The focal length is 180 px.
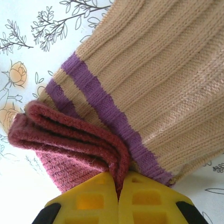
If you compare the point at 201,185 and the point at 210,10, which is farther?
the point at 201,185

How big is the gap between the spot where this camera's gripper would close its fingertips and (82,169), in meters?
0.019

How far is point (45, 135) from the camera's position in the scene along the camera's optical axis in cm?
8.7

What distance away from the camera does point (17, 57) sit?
12.7 centimetres

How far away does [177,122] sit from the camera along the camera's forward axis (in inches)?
2.78

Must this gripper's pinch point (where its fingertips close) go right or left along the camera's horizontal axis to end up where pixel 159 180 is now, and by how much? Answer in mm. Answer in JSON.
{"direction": "right", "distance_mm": 18}

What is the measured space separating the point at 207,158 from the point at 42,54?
108mm

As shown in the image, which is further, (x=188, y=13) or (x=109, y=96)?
(x=109, y=96)

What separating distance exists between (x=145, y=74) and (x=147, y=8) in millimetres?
25

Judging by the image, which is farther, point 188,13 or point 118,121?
point 118,121

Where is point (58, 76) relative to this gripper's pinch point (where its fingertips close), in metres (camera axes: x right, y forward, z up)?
(-0.031, 0.001, 0.054)

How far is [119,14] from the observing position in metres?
0.074

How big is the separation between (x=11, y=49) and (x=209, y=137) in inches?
5.30

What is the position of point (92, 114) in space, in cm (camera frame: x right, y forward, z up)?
(-1.0, 9.1, -0.1)

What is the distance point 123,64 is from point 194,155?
47 millimetres

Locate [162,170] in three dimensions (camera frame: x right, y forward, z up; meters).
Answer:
(0.021, 0.076, -0.025)

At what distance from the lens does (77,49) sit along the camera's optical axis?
8.7 centimetres

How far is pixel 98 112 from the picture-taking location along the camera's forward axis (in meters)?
0.088

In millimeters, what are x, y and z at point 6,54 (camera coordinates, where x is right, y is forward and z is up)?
(-76, 132, 42)

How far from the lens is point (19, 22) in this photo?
0.121 metres

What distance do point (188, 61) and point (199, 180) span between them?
55mm

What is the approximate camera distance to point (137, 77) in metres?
0.076

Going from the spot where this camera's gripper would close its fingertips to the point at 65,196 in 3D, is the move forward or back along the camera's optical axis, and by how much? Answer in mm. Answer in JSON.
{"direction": "back", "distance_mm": 25}

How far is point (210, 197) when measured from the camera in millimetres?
82

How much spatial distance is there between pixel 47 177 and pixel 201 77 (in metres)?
0.121
